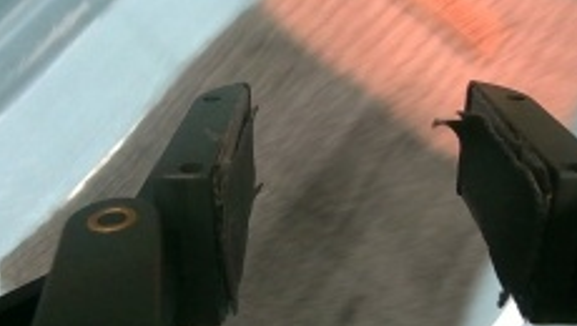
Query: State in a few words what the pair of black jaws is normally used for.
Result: Gripping and holding objects
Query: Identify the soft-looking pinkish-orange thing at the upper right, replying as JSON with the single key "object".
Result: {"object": "cloth"}
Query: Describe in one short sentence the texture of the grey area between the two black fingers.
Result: It has fine, streaky lines running across it.
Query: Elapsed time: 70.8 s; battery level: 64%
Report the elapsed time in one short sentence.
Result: The elapsed time is 70.8 s.
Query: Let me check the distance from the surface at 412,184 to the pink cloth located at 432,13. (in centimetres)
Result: Roughly 4.4 centimeters in a straight line.
